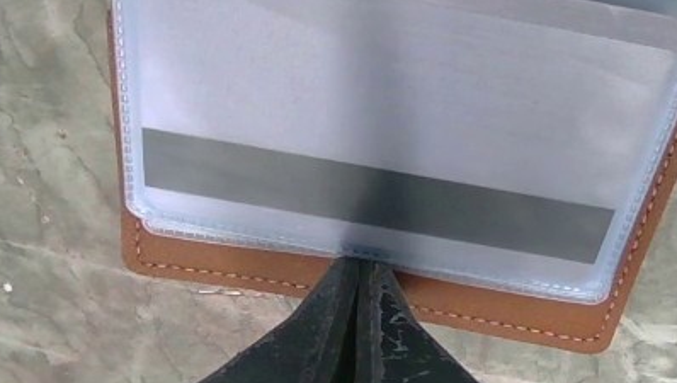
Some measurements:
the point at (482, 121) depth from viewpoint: 4.8 in
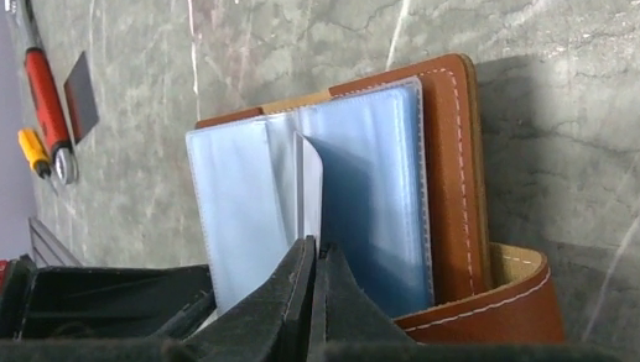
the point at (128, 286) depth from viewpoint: 9.3 in
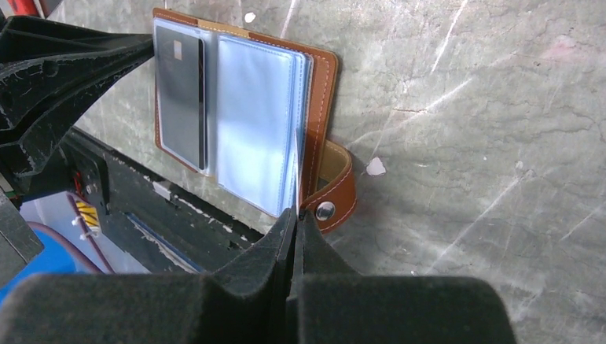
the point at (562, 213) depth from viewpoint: 4.6 in
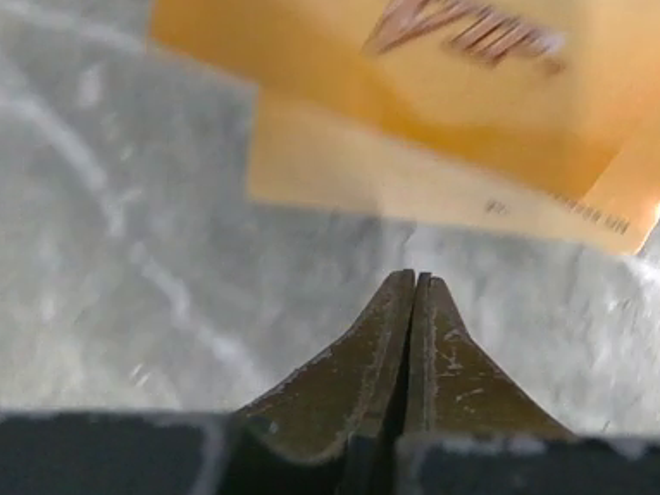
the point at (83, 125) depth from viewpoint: 6.8 in
